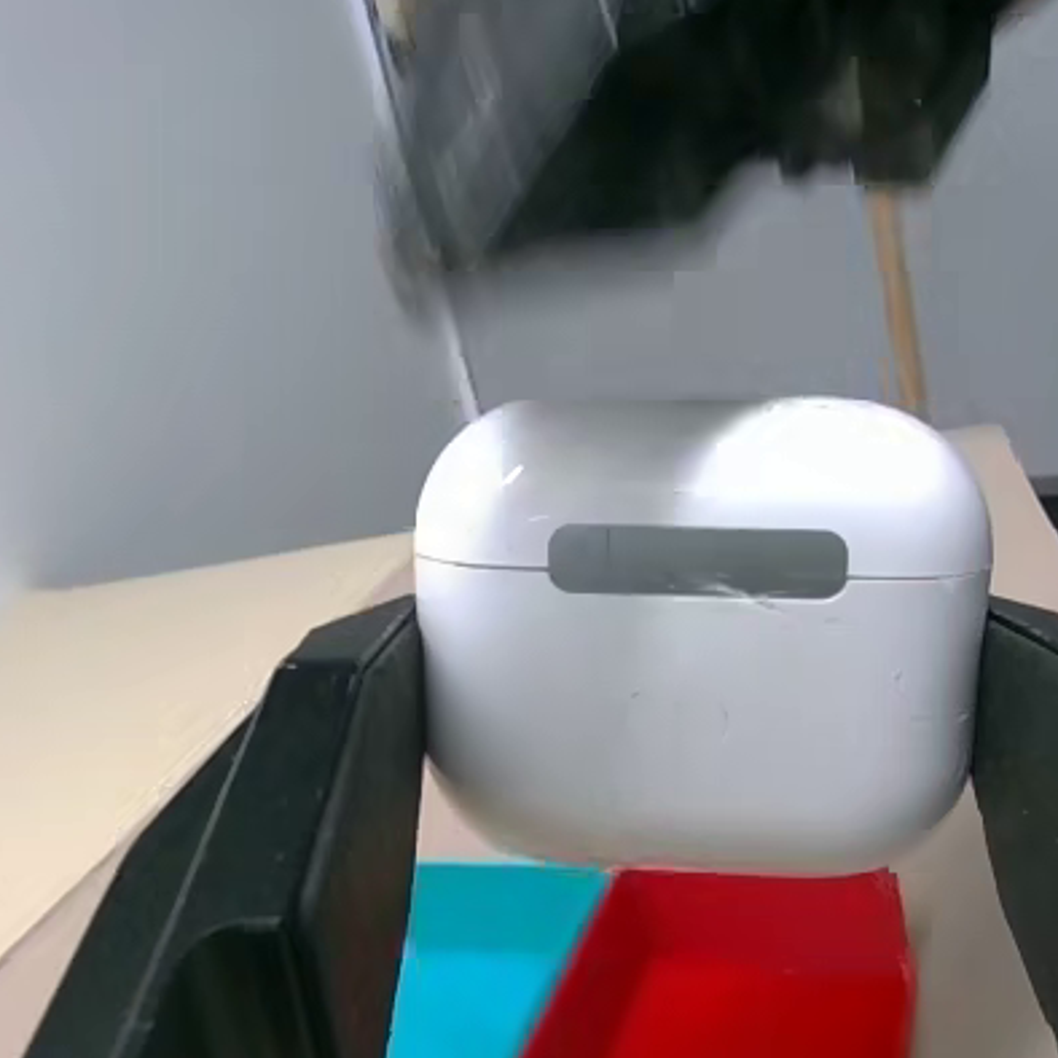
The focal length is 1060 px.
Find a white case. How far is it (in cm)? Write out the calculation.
Location: (704, 613)
Edges: (425, 635), (981, 635)
Apparent size = 981 − 425 = 556 px
Actual size ≈ 4.8 cm
Depth = focal length × actual size ÷ apparent size = 1060 × 4.8 ÷ 556 = 9.2 cm
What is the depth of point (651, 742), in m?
0.092
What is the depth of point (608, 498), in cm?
8.9
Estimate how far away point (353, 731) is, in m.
0.076
